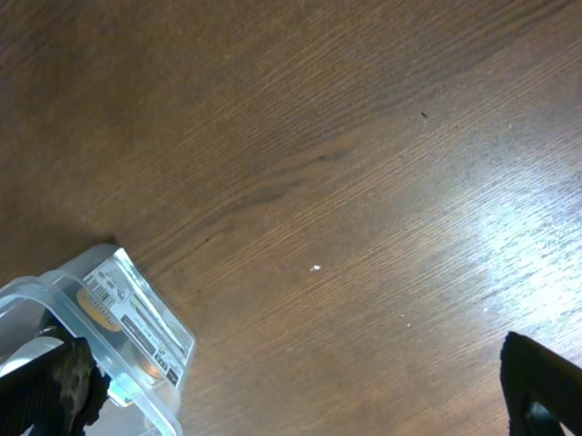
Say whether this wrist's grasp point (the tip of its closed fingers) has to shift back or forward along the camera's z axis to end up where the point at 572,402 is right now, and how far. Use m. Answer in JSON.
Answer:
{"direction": "back", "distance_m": 0.028}

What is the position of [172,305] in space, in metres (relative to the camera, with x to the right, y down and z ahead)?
(-0.093, 0.069, 0.307)

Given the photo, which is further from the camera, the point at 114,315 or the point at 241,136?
the point at 241,136

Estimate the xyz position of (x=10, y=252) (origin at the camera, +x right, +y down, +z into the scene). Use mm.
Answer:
(-216, 27, 296)

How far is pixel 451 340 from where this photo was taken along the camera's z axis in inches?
12.28

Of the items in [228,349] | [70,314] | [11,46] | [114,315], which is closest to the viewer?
[70,314]

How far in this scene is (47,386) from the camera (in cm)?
7.1

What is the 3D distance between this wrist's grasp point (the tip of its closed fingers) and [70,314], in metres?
0.159

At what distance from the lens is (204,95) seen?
0.263m

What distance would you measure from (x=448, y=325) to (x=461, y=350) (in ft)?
0.086

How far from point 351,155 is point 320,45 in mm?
75

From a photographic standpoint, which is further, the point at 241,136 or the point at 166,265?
the point at 166,265

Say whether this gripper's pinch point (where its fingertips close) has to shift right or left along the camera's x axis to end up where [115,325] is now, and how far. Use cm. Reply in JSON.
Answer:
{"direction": "left", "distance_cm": 10.1}

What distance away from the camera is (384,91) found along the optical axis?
0.261 m

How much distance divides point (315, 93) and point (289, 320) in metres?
0.171

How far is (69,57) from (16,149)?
7.8 centimetres

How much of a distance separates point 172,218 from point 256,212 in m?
0.062

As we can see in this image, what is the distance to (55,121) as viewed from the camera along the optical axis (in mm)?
269

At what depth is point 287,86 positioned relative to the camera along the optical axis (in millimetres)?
261

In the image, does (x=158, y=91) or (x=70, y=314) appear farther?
(x=158, y=91)

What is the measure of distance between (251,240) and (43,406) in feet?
0.730

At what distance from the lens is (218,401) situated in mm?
332

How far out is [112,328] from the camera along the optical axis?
225mm

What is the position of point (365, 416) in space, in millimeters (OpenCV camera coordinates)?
(63, 168, 333)

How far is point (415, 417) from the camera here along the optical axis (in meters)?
0.333

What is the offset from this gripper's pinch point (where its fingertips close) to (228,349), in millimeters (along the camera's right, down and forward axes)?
(-48, 72, 222)

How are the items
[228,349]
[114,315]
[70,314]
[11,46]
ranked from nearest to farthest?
[70,314] → [114,315] → [11,46] → [228,349]
